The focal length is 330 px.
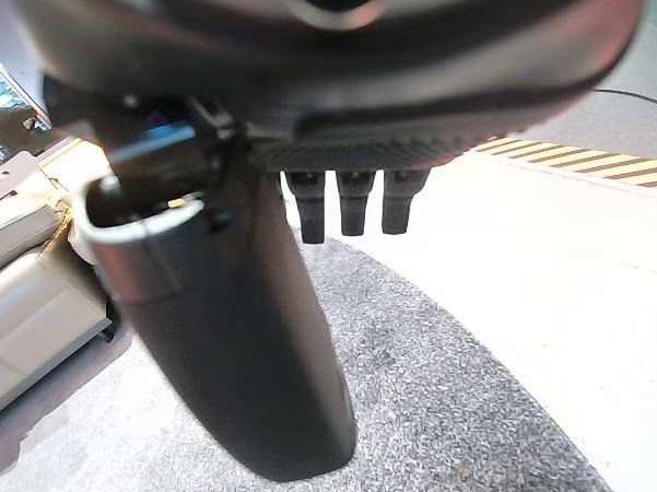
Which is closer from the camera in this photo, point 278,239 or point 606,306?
point 278,239

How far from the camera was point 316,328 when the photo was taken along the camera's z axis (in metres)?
0.078

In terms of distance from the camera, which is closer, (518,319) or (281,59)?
(281,59)

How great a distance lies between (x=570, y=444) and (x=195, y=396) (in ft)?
1.215

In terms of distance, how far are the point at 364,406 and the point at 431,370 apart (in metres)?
0.096

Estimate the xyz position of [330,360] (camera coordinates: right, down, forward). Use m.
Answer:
(0.000, 0.029, 0.082)

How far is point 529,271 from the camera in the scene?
46.8 cm

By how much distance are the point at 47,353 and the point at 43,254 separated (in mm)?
230

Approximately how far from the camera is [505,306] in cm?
43.9

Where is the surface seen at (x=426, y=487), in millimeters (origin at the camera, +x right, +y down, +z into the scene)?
(97, 237, 317)

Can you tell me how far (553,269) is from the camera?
17.93 inches

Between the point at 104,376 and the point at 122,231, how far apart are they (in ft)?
2.787

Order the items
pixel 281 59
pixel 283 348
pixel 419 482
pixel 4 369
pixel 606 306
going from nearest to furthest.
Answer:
pixel 281 59, pixel 283 348, pixel 419 482, pixel 606 306, pixel 4 369

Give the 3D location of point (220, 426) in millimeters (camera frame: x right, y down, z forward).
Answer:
(-24, 40, 71)

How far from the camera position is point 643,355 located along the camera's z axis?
32.9cm

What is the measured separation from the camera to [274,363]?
0.225 ft

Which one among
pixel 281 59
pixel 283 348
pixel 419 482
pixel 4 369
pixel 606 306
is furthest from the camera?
pixel 4 369

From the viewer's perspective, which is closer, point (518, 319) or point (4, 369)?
point (518, 319)

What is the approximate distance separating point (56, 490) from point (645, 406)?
0.815 meters

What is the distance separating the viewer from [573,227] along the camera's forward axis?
1.635 feet

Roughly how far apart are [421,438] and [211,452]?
0.992 ft

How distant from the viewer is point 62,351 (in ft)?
2.467

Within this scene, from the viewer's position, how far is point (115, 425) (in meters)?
0.573
